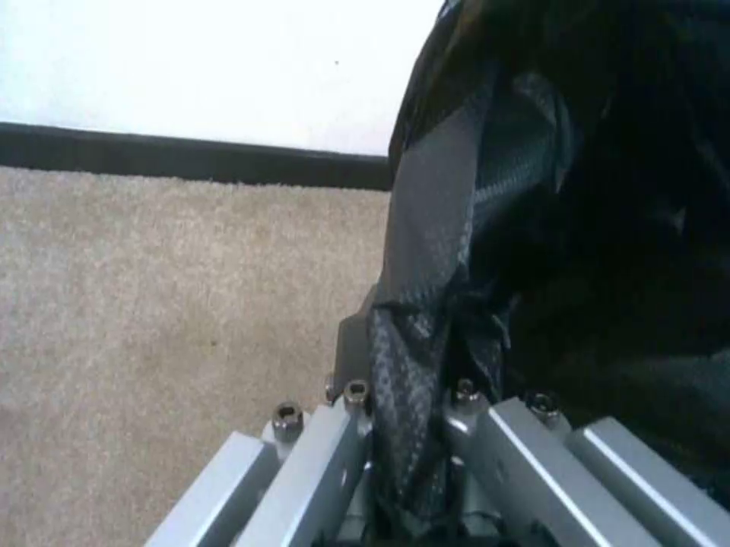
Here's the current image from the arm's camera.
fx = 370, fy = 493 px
camera depth of point x=527, y=90 (m): 0.124
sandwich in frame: N
Euclidean point x=165, y=343–point x=39, y=184 (m): 0.253
the baseboard at x=190, y=156 observed depth (m): 0.537
